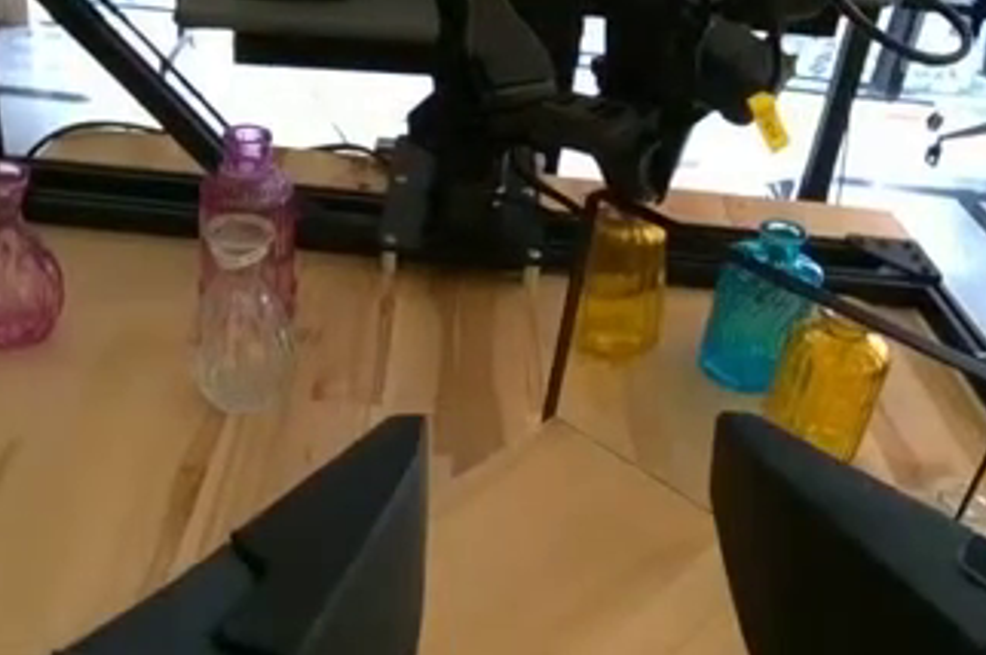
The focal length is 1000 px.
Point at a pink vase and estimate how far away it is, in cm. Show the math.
Pixel: (10, 267)
Opposite edges: (10, 160), (10, 347)
Apparent size = 347 - 160 = 187 px
Actual size ≈ 11.4 cm
Distance from the camera = focal length · actual size / apparent size = 1000 · 11.4 / 187 = 61.0 cm
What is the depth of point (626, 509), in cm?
48.3
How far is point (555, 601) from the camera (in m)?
0.43
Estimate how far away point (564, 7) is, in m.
1.07
